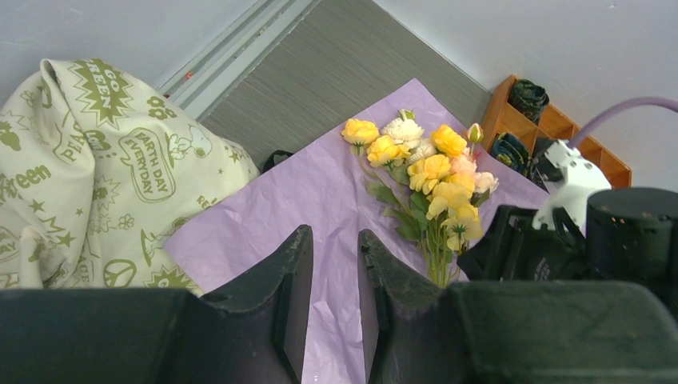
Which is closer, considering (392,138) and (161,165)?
(161,165)

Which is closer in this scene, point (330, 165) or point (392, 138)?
point (330, 165)

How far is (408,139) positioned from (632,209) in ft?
1.107

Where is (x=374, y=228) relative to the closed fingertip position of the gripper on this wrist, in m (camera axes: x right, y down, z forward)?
(0.055, 0.032, 0.361)

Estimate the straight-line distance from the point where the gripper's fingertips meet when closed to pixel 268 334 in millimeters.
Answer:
91

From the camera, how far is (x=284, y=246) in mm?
117

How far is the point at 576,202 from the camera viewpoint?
29.8 centimetres

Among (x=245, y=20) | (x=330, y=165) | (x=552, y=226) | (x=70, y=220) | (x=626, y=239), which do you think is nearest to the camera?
(x=626, y=239)

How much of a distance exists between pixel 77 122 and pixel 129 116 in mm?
40

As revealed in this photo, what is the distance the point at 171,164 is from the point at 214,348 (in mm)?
318

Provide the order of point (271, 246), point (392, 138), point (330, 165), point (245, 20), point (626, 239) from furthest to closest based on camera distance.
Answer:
point (245, 20)
point (392, 138)
point (330, 165)
point (271, 246)
point (626, 239)

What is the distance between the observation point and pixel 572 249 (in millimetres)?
294

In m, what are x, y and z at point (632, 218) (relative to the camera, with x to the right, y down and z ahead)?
(0.188, 0.015, 0.219)

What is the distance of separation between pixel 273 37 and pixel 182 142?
325 millimetres

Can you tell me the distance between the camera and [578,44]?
0.605 metres

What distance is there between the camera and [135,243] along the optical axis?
0.321 m

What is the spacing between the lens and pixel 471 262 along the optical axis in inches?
15.75

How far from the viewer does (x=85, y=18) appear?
32.1 cm

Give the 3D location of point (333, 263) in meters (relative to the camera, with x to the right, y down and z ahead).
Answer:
(-0.007, 0.083, 0.413)

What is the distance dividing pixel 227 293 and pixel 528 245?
31.8cm

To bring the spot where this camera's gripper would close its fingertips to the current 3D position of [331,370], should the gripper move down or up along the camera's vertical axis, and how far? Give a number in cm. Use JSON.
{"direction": "down", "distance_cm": 15.6}

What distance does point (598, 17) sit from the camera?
56.2 centimetres

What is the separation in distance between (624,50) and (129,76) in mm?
745

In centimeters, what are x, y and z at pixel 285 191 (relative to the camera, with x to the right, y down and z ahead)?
(-6.6, -0.3, 43.3)

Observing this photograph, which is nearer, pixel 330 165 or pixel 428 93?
pixel 330 165

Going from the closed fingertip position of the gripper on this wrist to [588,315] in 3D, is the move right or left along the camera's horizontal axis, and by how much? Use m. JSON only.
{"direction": "right", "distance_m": 0.026}

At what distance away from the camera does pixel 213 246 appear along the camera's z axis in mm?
334
